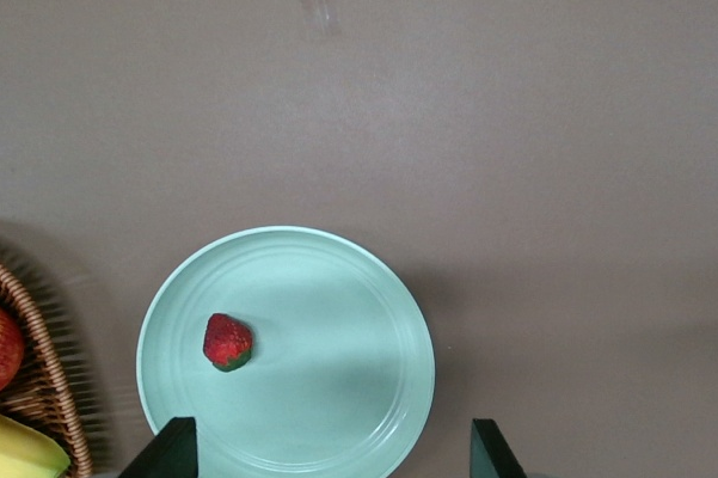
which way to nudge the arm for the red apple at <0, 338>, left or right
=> Left, I think.
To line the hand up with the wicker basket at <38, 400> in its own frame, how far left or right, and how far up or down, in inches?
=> It's 8.8 inches left and 2.3 inches down.
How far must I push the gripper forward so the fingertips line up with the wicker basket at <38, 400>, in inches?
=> That'd be 6.3 inches.
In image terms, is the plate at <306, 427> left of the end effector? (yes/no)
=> yes
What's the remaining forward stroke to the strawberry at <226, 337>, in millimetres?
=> 137 millimetres ahead.
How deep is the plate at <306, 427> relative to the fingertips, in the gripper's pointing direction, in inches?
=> It's 6.4 inches.
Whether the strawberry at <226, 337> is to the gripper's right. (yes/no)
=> no
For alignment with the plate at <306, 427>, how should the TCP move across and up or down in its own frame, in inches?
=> Move 1.2 inches left and 3.0 inches down.
